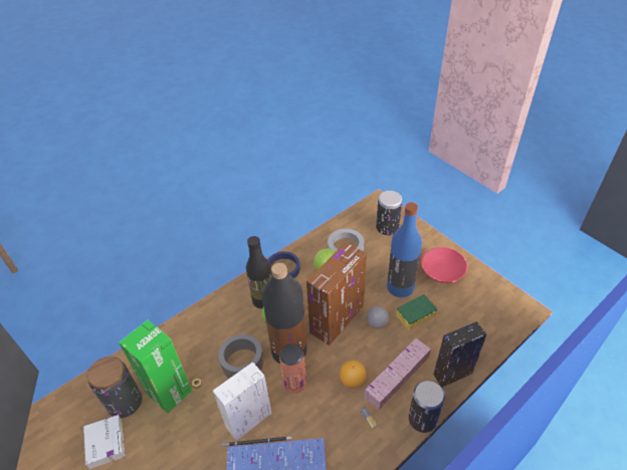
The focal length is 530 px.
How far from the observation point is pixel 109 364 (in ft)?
3.77

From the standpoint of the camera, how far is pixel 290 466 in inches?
43.80

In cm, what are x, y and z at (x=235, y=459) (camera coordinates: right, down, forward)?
(-16.1, 47.1, 112.9)

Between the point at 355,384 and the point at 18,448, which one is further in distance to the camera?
the point at 355,384

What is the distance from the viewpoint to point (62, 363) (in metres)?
2.04

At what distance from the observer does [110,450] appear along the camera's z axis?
1.14 m

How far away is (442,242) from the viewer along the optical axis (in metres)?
1.55

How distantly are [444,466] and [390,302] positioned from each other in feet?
2.26

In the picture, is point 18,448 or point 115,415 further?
point 115,415

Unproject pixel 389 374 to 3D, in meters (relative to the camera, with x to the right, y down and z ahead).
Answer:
(0.176, 0.322, 1.217)

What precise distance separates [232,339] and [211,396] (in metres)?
0.14

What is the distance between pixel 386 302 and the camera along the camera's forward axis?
4.609 feet

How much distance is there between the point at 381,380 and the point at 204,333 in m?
0.46

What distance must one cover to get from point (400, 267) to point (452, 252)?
0.24 meters

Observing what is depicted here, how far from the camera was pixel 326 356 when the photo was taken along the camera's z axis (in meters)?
1.30

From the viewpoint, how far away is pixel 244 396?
1.08m
